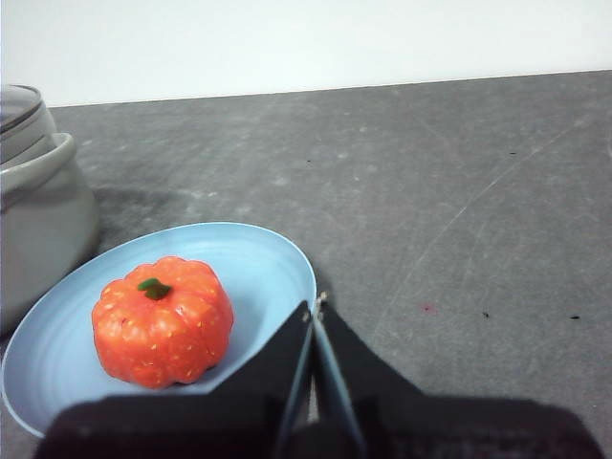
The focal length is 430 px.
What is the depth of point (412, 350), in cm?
26.5
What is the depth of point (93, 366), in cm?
28.0
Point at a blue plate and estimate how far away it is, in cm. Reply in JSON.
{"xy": [259, 263], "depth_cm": 34.4}
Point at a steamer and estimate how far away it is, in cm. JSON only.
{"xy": [38, 215], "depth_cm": 29.6}
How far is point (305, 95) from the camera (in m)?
0.730
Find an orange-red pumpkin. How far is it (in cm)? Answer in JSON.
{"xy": [163, 320], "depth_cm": 23.4}
